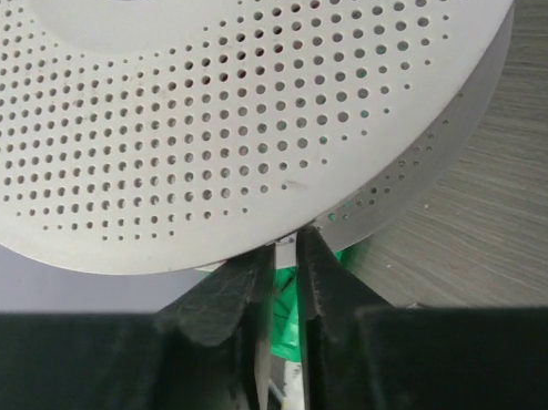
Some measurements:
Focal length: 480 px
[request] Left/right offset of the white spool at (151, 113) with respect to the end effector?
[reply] Probably 3.1cm to the left.
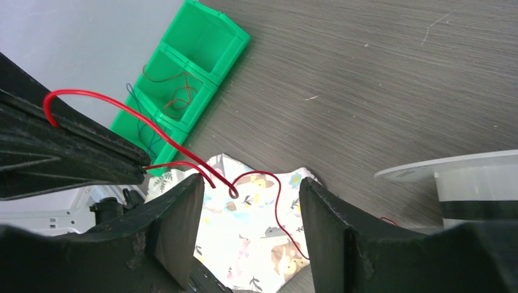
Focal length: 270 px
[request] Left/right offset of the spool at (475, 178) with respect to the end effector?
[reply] Probably 19.4cm to the right.
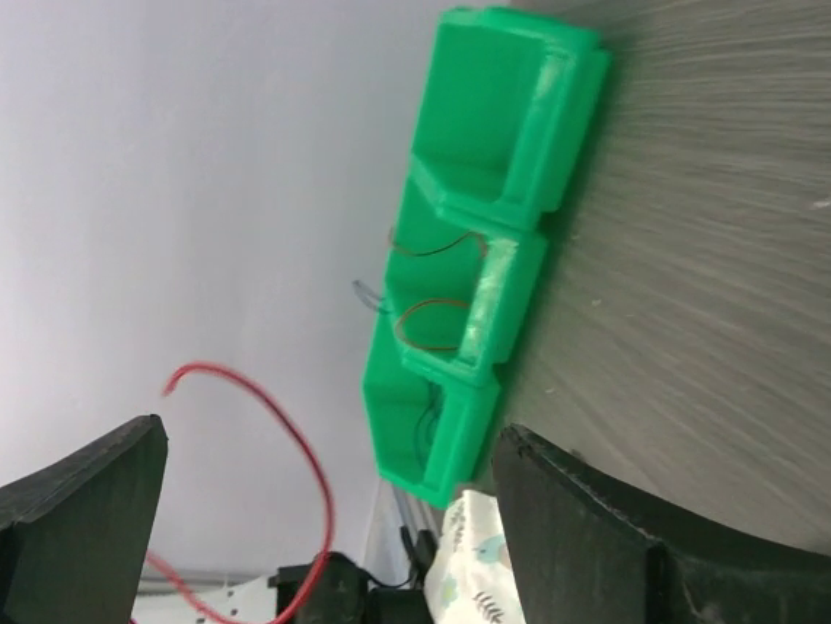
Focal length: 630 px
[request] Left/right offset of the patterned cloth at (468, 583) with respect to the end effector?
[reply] Probably 9.8cm to the right.
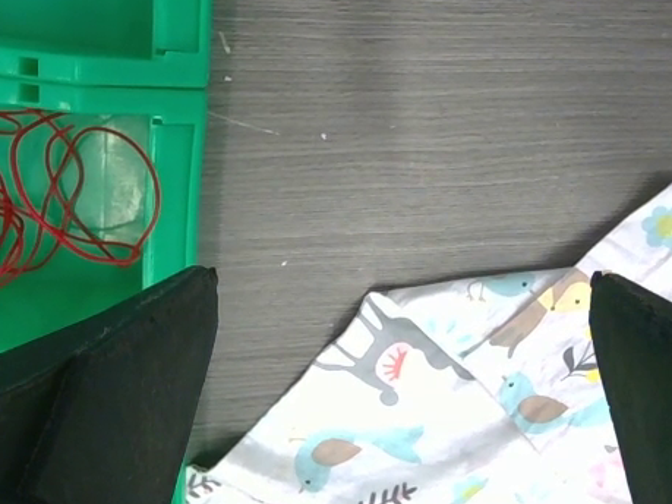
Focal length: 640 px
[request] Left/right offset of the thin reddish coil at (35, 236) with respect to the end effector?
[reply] Probably 18.8cm to the left.
